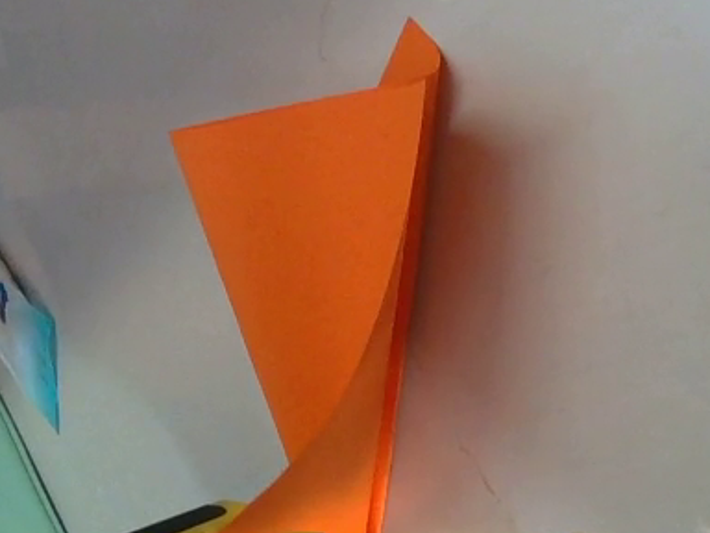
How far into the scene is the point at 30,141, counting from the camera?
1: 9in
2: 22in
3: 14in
3: 14in

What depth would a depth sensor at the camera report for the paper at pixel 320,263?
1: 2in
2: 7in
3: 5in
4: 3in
2: 7in

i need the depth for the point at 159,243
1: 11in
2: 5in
1: 11in

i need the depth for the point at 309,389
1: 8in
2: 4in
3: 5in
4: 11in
1: 8in

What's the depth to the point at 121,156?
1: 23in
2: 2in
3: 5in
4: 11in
4: 11in

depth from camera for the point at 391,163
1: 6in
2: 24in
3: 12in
1: 6in

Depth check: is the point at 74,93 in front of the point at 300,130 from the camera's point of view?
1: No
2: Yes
1: No

